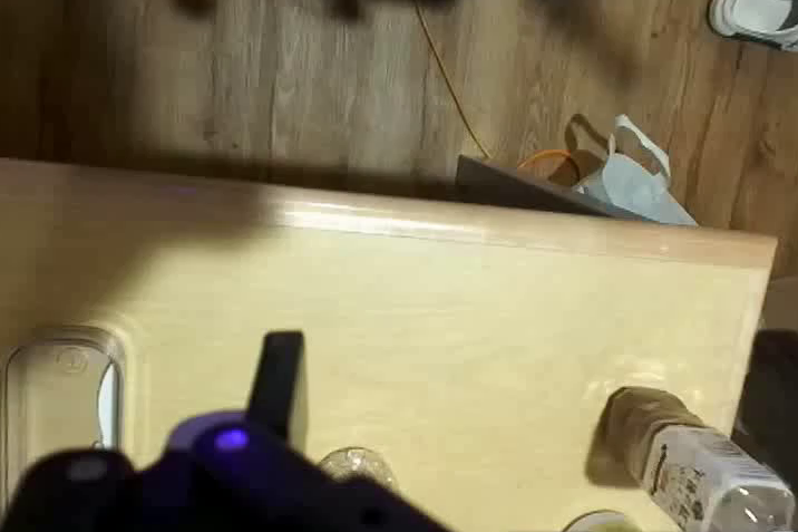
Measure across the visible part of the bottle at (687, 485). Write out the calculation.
True span ≈ 6.6 cm
Endpoints: (667, 512), (725, 437)
Apparent span = sqrt((725 - 667)^2 + (512 - 437)^2) = 95 px
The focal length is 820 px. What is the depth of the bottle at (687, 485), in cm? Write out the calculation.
Distance = focal length * true span / apparent span = 820 * 6.6 / 95 = 57.0 cm
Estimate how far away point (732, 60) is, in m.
1.417
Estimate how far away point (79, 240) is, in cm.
57.8
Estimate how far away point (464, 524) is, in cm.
68.3
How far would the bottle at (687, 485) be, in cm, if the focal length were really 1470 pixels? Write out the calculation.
Distance = focal length * true span / apparent span = 1470 * 6.6 / 95 = 102.1 cm
